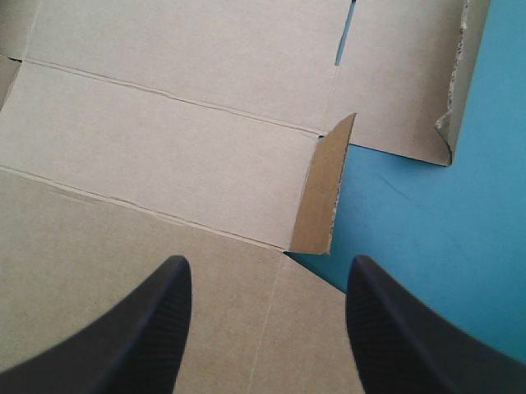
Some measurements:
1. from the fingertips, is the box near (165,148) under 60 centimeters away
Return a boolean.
True
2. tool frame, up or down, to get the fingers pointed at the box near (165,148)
Down
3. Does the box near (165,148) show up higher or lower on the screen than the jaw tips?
Higher
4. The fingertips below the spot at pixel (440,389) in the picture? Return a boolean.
False
